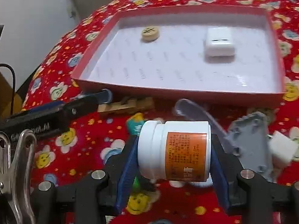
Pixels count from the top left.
* **the white pill bottle located at x=183, y=151 range from camera:** 101 mm
* **range to the grey plate located at x=252, y=142:** 165 mm
* **the white earbud case located at x=219, y=42-the round wooden disc located at x=151, y=32 closer to camera:** The white earbud case
